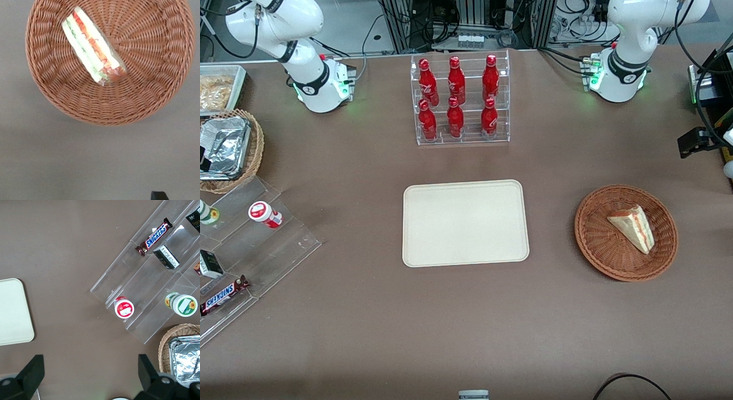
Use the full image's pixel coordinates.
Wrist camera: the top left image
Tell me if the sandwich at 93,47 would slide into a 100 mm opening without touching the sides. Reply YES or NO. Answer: YES
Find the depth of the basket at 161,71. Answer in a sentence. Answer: In this image, the depth of the basket at 161,71 is roughly 534 mm.
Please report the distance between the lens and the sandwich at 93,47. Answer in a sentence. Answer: The picture puts the sandwich at 93,47 at a depth of 448 mm.
